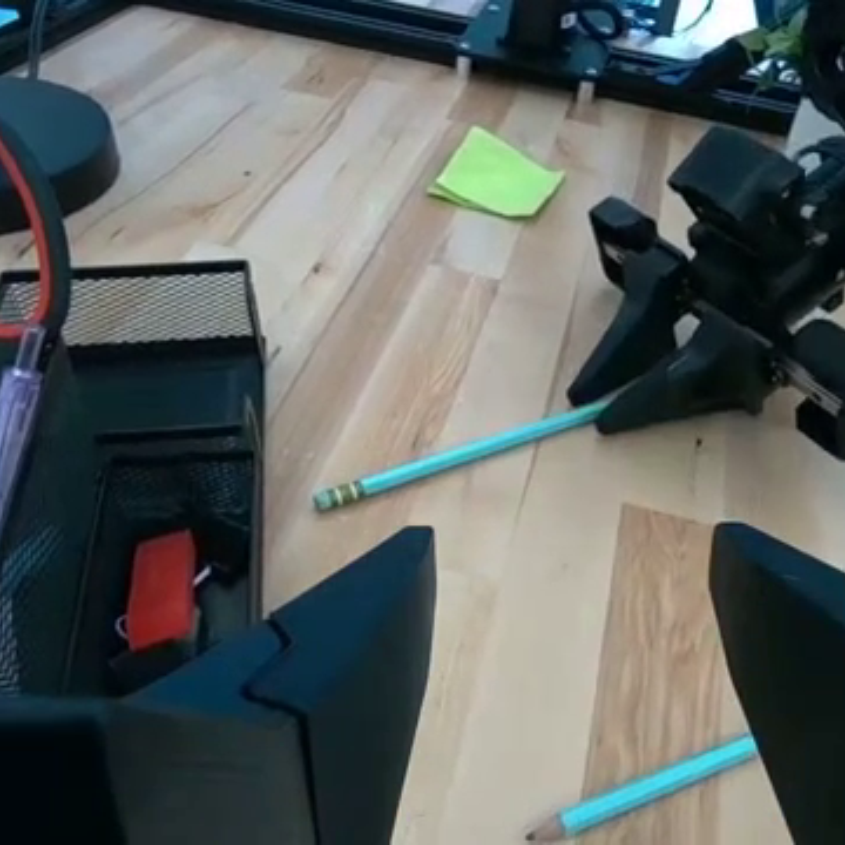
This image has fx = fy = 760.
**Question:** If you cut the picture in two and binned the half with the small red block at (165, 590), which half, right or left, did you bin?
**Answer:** Left.

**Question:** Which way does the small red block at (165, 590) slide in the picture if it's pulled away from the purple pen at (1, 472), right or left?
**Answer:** Right.

